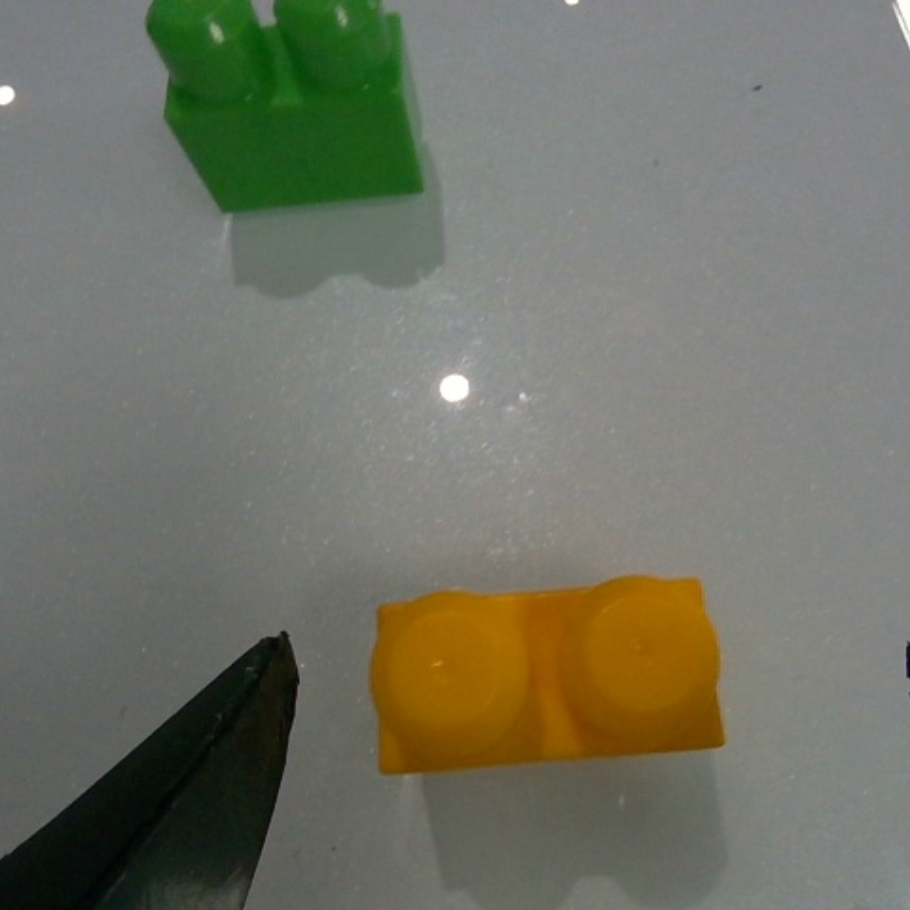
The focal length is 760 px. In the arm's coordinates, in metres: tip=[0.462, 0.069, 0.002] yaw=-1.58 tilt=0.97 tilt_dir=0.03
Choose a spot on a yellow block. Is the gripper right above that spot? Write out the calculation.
Yellow block: pixel (550, 675)
Spot straight below the gripper: (566, 671)
Offset right in the image ~ -0.003 m
Offset up in the image ~ 0.000 m
Image right, in the arm's axes = (cos(yaw), sin(yaw)) = (cos(-1.58), sin(-1.58)) = (-0.009, -1.000)
Image up, in the arm's axes = (-sin(yaw), cos(yaw)) = (1.000, -0.009)
Move = offset right * image right + offset up * image up = -0.003 * (-0.009, -1.000) + 0.000 * (1.000, -0.009) = (0.000, 0.003) m
Target = tip + move = (0.462, 0.069) + (0.000, 0.003) = (0.462, 0.072) m
Distance to move = sqrt(0.000**2 + 0.003**2) = 0.003 m
Lined up (within 0.02 m)? 0.003 < 0.02, so yes
